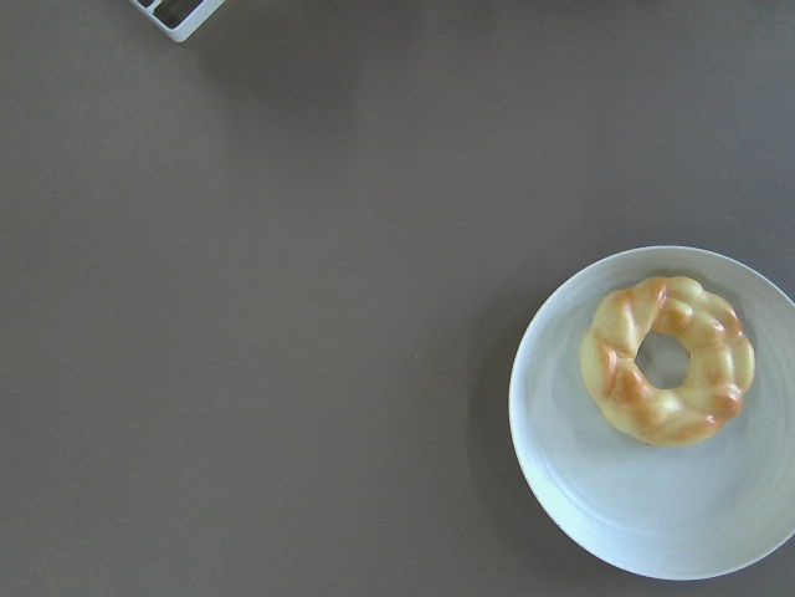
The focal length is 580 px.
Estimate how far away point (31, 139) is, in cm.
38.9
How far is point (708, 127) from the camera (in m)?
0.391
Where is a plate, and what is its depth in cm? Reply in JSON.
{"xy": [699, 510], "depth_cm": 35.6}
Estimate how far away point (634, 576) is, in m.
0.358
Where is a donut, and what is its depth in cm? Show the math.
Position in the image: (680, 416)
Edge pixels: (631, 287), (703, 440)
Size in the image = √((703 − 631)² + (440 − 287)²) = 169 px
Actual size ≈ 9.9 cm
Distance = focal length × actual size / size in the image = 580 × 9.9 / 169 = 34.0 cm
